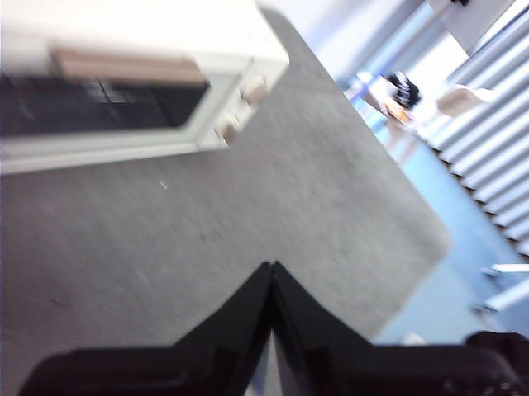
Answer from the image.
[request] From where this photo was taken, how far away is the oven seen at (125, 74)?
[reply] approximately 0.319 m
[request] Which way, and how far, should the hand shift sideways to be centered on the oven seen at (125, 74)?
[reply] 0.124 m to the left
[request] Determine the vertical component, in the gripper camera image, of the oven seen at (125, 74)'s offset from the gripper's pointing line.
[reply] 0.058 m up
